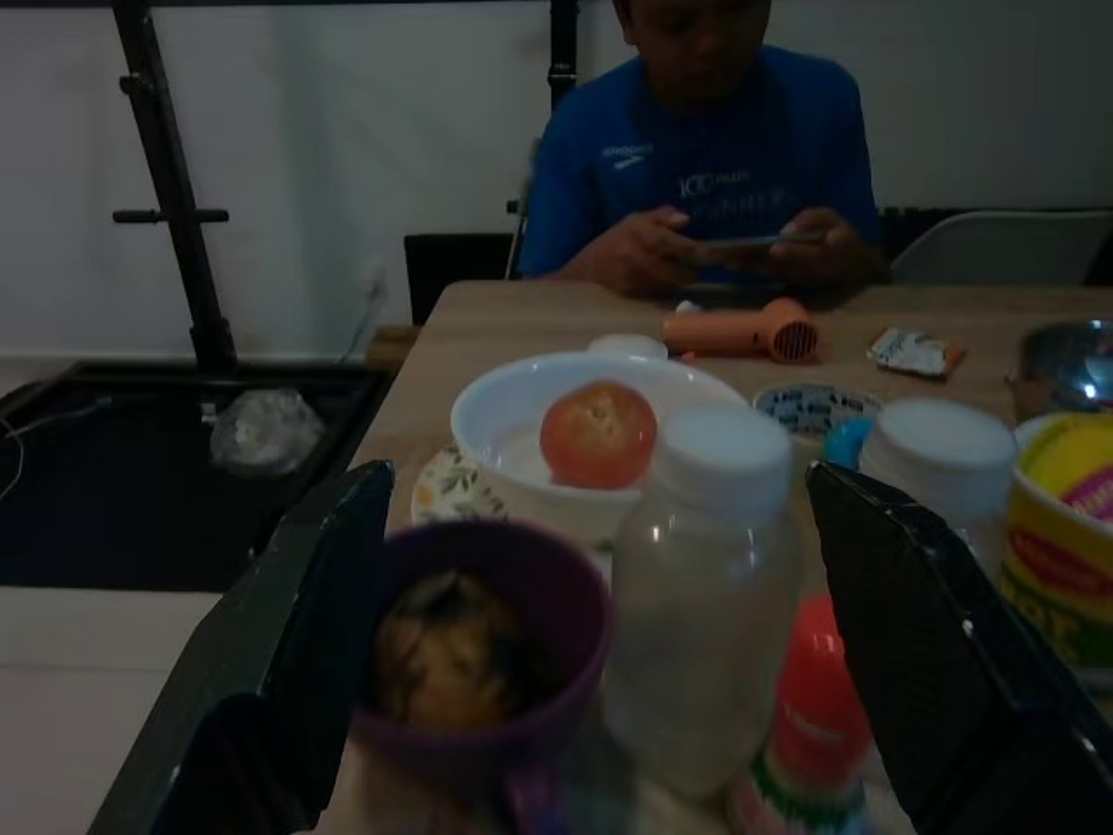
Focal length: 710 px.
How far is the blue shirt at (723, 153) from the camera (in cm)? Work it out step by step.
Real span ~ 42.4 cm
Opposite edges: (534, 172), (864, 139)
Span in the image = sqrt((864 - 534)**2 + (172 - 139)**2) = 332 px
Depth = focal length * real span / span in the image = 710 * 42.4 / 332 = 90.7 cm
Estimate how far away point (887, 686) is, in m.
0.083
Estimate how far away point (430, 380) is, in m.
0.550
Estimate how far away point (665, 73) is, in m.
0.813
